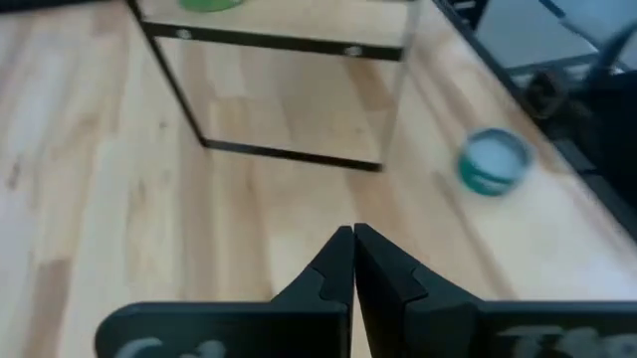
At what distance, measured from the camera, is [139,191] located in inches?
13.00

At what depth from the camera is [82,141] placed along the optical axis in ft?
1.205

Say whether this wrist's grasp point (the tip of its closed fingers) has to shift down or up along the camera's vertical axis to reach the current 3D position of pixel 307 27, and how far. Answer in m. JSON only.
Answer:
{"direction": "up", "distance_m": 0.131}

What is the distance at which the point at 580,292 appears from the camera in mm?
268

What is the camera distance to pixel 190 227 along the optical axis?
0.308 metres

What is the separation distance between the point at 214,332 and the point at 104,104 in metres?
0.462

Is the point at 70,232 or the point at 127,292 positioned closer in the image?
the point at 127,292

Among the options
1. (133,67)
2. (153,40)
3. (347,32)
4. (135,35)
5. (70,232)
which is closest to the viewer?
(347,32)

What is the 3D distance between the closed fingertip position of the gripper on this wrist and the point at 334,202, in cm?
21.0

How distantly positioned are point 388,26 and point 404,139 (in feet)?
0.505

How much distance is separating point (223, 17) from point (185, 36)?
0.032 metres

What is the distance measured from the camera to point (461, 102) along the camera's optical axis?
1.291 ft

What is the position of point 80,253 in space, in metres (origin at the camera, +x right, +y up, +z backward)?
(-0.223, -0.065, -0.295)

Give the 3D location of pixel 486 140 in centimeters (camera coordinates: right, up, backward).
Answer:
(16.6, 4.2, -32.5)

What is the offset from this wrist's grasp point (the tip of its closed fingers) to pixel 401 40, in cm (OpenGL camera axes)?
(4.5, 11.7, -11.2)

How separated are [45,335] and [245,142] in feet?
0.791

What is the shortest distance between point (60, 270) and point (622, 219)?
523 millimetres

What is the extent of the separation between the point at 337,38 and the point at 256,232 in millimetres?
182

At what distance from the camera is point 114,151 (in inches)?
14.12

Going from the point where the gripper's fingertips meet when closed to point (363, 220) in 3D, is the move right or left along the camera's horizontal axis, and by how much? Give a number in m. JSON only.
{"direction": "right", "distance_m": 0.030}

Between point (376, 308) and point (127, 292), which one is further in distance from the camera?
point (127, 292)

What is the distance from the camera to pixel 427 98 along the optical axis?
0.398 metres

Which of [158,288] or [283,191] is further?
[283,191]

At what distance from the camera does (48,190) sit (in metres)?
0.331

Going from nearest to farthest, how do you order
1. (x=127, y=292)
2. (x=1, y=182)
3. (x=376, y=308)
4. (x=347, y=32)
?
1. (x=376, y=308)
2. (x=347, y=32)
3. (x=127, y=292)
4. (x=1, y=182)

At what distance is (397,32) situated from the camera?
226 mm

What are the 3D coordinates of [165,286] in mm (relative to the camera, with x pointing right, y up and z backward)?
(-135, -90, -277)
